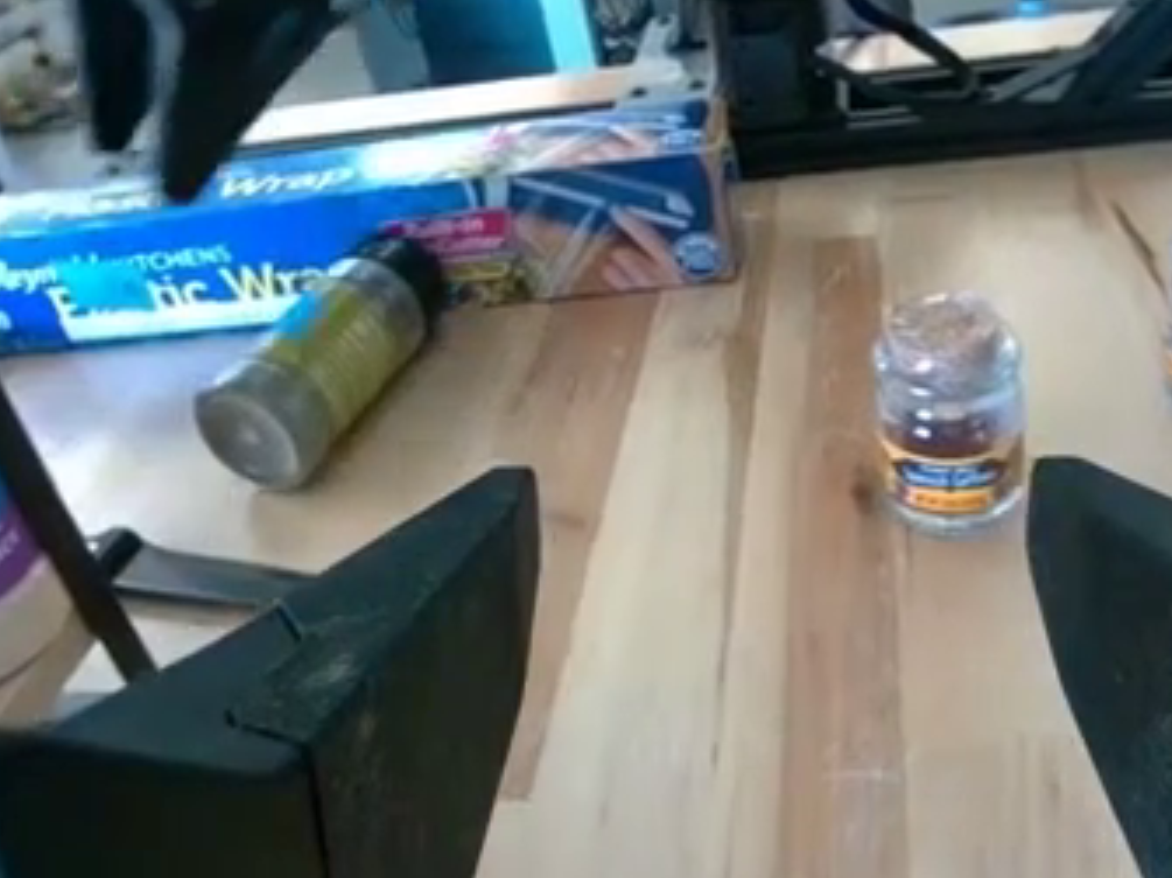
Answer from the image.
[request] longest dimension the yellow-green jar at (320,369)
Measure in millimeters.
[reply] Roughly 114 mm at its longest.
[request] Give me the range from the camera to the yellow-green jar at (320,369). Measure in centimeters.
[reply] It's roughly 39.1 cm from the lens.
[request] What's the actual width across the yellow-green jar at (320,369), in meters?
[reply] 0.045 m, roughly.
